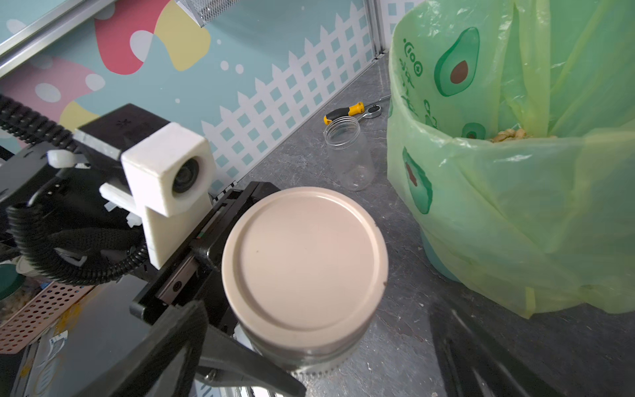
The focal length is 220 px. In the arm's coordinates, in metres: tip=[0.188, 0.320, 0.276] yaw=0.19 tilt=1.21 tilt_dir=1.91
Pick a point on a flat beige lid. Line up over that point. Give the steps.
Flat beige lid: at (303, 261)
Spot straight below the gripper: (313, 319)
Gap right in the image ~ -0.004 m
Gap up in the image ~ 0.024 m
Image right, in the arm's axes = (cos(yaw), sin(yaw)) = (cos(0.19), sin(0.19)) = (0.982, 0.189)
Image up, in the arm's axes = (-sin(yaw), cos(yaw)) = (-0.189, 0.982)
Move = gap right * image right + gap up * image up = -0.004 * (0.982, 0.189) + 0.024 * (-0.189, 0.982) = (-0.008, 0.023) m
Target = tip + move = (0.188, 0.320) + (-0.008, 0.023) = (0.180, 0.343) m
Distance to move = sqrt((-0.008)**2 + 0.023**2) = 0.024 m
Already lined up (within 0.02 m)? 0.024 >= 0.02, so no
